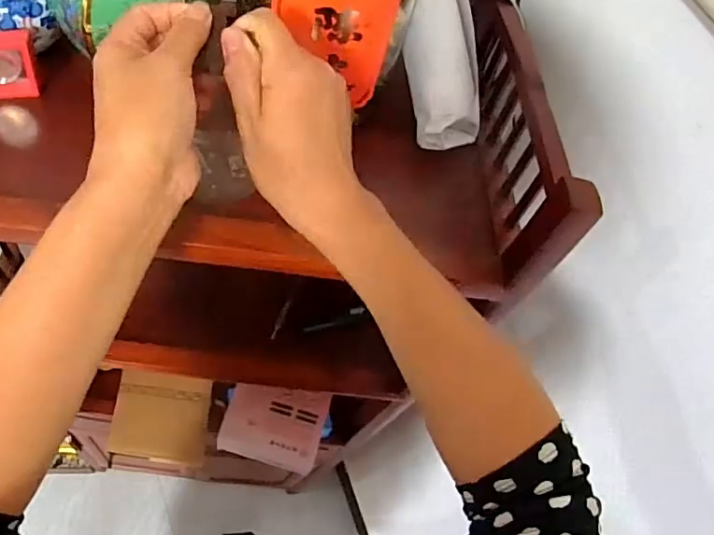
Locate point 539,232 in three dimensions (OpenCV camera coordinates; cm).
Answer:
(13.6, -2.6, 40.7)

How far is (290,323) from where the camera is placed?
27.75 inches

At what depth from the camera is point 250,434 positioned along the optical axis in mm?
776

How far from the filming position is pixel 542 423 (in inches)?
12.99

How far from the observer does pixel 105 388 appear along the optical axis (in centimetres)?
82.0

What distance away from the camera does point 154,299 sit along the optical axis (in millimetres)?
634

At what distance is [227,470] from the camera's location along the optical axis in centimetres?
117.3

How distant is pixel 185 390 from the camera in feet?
2.826

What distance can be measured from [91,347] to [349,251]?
0.153 metres

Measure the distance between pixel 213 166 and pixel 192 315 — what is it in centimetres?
29.4

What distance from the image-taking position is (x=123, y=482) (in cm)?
132.7

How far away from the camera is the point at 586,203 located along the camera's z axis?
366mm

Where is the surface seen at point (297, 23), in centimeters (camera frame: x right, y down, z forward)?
(-3.5, -17.9, 39.6)

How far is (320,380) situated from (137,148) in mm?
463

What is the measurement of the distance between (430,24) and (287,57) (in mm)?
226

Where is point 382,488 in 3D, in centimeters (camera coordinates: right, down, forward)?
(8.4, 53.1, 133.5)
